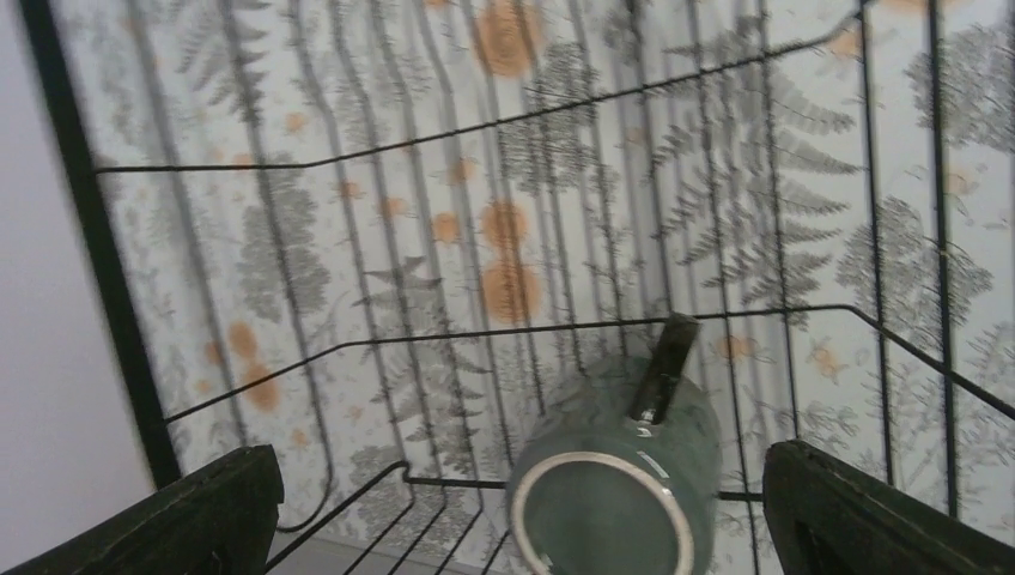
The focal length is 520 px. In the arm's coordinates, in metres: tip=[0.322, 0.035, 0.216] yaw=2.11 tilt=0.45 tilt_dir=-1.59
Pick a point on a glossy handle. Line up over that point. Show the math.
Glossy handle: at (678, 336)
Spot straight below the gripper: (663, 275)
Gap right in the picture ≈ 0.015 m
Gap up in the picture ≈ -0.014 m
Picture right, in the arm's axes = (cos(yaw), sin(yaw)) = (cos(2.11), sin(2.11)) = (-0.513, 0.858)
Picture up, in the arm's axes = (-sin(yaw), cos(yaw)) = (-0.858, -0.513)
Move = gap right × picture right + gap up × picture up = 0.015 × (-0.513, 0.858) + (-0.014) × (-0.858, -0.513) = (0.004, 0.020) m
Target = tip + move = (0.322, 0.035) + (0.004, 0.020) = (0.326, 0.055) m
Length of the move = √(0.004² + 0.020²) = 0.02040 m
Lined up to begin with (within 0.02 m)? 0.02040 ≥ 0.02, so no
